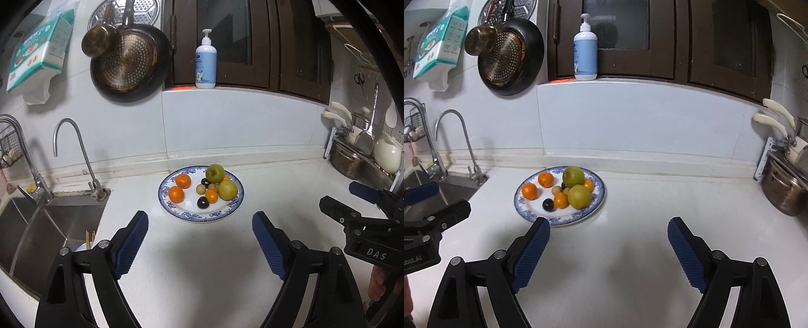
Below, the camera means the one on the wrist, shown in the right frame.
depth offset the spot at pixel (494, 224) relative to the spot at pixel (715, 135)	-11.5 centimeters
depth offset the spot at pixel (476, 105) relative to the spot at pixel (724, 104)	5.7 centimeters
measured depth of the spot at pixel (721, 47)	33.9 centimeters
